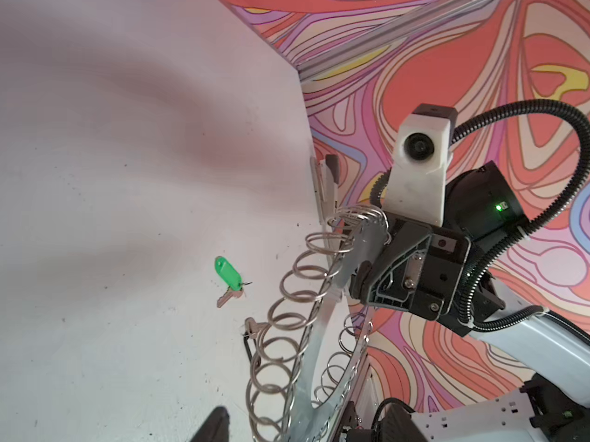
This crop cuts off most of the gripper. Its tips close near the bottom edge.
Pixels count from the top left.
To be in line with the green tag at (x=226, y=270), the fingertips should slide 4 inches to the left.
The along-axis distance from the fingertips to the green tag at (x=226, y=270) works out to 11 inches.
